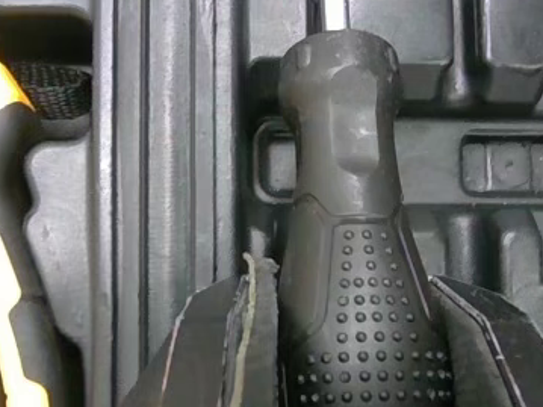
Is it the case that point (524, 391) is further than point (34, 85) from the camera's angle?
No

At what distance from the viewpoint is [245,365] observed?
0.063m

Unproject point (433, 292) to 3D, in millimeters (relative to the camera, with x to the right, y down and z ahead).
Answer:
(22, 12, 79)

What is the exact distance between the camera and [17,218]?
0.363ft

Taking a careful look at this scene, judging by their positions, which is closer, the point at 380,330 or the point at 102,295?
the point at 380,330

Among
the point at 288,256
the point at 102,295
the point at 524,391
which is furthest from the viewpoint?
the point at 102,295

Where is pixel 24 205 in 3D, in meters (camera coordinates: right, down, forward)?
(-0.046, 0.000, 0.112)

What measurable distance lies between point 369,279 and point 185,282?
0.137 ft

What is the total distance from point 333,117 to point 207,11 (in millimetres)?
43

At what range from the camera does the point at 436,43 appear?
118 mm

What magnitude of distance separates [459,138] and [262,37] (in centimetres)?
4.8

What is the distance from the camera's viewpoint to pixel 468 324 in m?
0.070

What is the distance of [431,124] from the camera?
12.8cm

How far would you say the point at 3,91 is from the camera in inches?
4.45

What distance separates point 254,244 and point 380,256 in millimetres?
41

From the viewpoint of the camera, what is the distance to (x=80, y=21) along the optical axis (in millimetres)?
116

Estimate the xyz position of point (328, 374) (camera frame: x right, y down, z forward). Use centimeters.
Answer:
(0.7, 2.1, 7.1)

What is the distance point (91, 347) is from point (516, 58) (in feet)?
0.324

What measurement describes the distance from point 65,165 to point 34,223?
12mm

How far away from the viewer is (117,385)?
10.4cm

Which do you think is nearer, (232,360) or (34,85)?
(232,360)

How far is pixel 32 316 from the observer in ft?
0.344

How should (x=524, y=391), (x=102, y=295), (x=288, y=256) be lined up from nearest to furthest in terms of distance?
1. (x=524, y=391)
2. (x=288, y=256)
3. (x=102, y=295)
